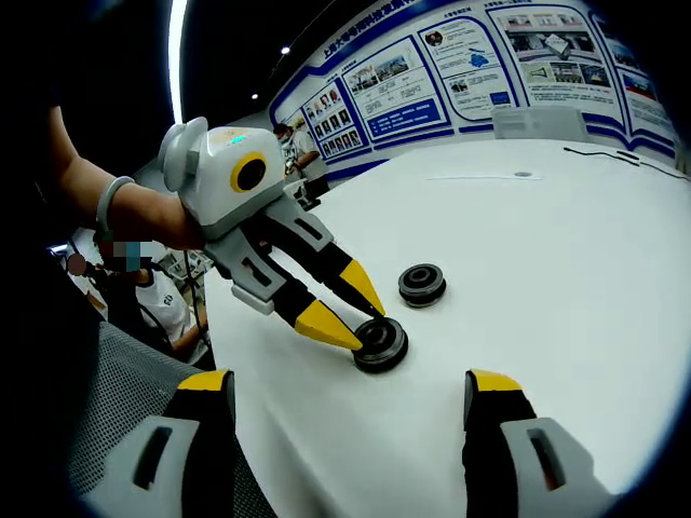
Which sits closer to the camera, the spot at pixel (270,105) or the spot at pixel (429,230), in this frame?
The spot at pixel (429,230).
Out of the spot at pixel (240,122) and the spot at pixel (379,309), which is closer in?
The spot at pixel (379,309).
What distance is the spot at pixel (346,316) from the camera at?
Approximately 0.222 metres.
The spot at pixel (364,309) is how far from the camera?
Approximately 0.168 metres.
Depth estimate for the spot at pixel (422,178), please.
Approximately 0.546 metres.
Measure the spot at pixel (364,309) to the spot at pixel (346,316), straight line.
Approximately 0.059 metres.
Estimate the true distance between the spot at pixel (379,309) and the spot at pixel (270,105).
Approximately 5.019 metres.
